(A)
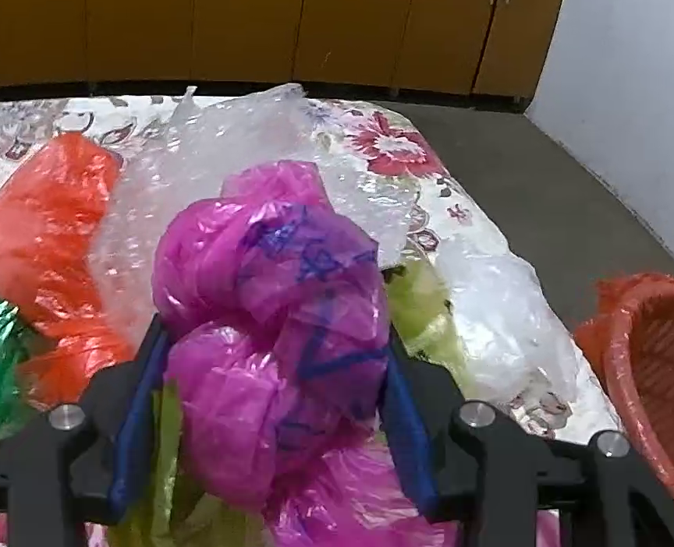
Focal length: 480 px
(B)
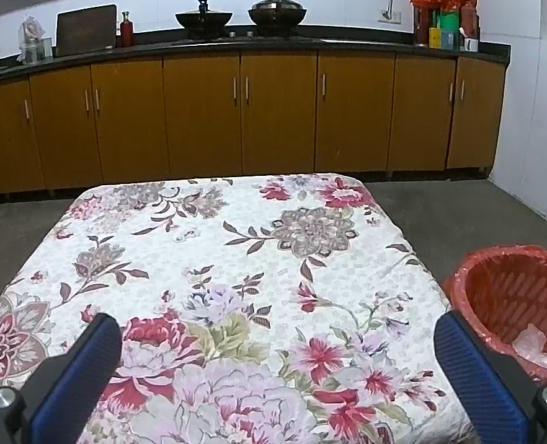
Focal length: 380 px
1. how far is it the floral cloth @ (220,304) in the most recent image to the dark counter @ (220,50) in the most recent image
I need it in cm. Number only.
156.8
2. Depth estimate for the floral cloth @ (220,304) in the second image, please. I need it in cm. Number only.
40.9
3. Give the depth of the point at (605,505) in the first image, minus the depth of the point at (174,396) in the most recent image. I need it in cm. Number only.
-23.5
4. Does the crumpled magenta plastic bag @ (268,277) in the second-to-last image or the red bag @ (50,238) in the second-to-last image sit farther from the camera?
red bag
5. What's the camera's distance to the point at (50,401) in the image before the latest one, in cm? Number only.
16.8
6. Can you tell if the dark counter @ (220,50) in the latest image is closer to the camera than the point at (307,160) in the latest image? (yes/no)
Yes.
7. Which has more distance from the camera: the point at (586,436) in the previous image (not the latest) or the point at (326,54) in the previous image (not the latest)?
point at (326,54) in the previous image (not the latest)
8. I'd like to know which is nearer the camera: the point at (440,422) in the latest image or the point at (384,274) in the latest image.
point at (440,422) in the latest image
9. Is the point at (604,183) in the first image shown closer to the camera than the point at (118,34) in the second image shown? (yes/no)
Yes.
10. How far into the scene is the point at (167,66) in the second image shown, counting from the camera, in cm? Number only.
167.5
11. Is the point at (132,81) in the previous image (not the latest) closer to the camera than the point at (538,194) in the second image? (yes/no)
Yes.
